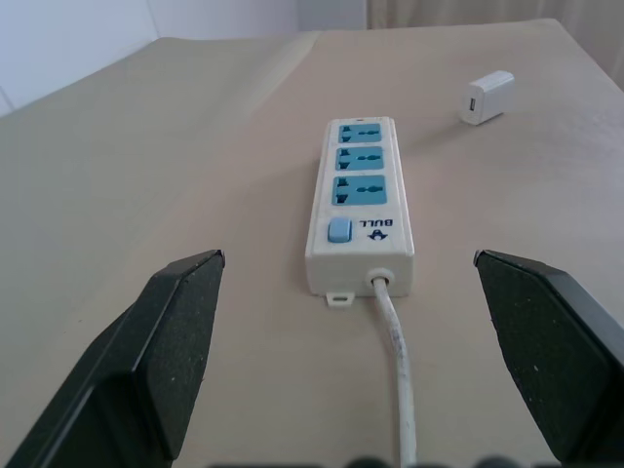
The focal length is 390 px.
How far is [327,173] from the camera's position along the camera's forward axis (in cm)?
24.8

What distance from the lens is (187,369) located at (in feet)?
0.246

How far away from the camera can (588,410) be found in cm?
6.2

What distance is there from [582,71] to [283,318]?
46.7 centimetres

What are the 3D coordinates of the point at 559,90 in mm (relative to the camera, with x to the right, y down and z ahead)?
(265, -155, 407)

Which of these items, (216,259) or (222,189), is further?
(222,189)

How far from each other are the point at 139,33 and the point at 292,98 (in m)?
0.495

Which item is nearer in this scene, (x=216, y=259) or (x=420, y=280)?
(x=216, y=259)

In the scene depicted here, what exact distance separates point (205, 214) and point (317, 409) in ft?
0.585

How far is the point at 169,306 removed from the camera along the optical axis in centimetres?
6.8

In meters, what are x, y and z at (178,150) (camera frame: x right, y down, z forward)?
(-0.133, -0.085, 0.385)

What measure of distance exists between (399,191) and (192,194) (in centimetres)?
17.5

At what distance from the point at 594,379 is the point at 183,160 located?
0.362m

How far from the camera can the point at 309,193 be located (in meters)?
0.295

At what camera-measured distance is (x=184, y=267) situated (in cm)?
8.0

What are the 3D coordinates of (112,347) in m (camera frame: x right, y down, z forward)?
(-0.032, 0.018, 0.061)

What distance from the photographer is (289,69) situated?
0.563m

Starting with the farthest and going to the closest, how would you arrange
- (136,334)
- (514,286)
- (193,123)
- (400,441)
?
(193,123)
(400,441)
(514,286)
(136,334)

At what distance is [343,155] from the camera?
271mm

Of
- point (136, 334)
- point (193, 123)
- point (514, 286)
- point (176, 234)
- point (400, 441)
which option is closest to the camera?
point (136, 334)

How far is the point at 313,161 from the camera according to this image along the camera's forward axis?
33.3 cm

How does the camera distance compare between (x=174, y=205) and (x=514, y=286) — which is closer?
(x=514, y=286)

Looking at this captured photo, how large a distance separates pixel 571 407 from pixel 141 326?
0.075m
